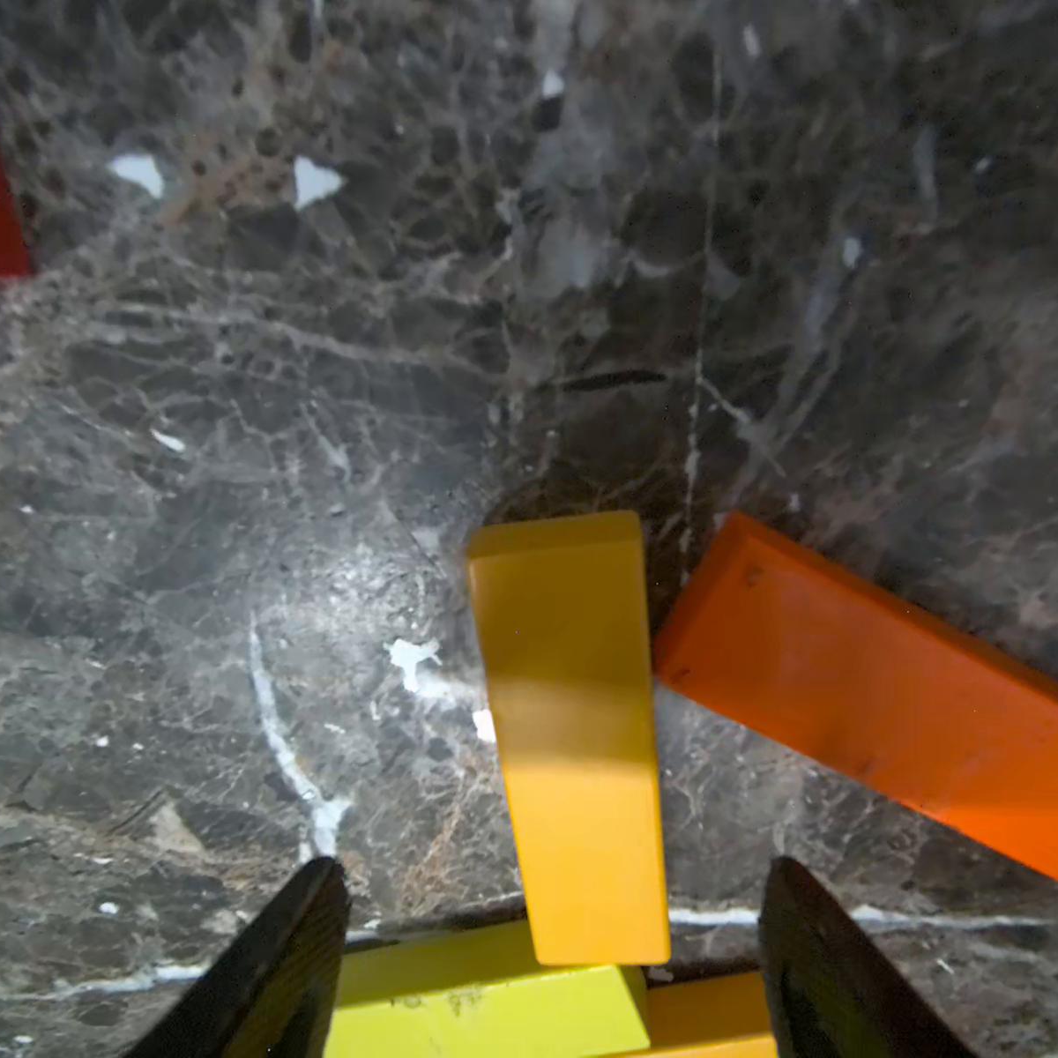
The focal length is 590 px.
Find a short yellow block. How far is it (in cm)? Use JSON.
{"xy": [705, 1016], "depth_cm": 14.1}
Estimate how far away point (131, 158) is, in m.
0.09
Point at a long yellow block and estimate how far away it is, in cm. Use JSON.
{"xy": [552, 575], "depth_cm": 9.5}
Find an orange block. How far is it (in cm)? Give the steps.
Pixel: (787, 644)
Endpoints: (879, 791), (962, 633)
Apparent size = sqrt((962 - 879)**2 + (791 - 633)**2) = 178 px
Real size ~ 3.0 cm
Depth = focal length * real size / apparent size = 590 * 3.0 / 178 = 9.9 cm
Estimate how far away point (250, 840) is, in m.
0.14
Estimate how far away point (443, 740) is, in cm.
12.8
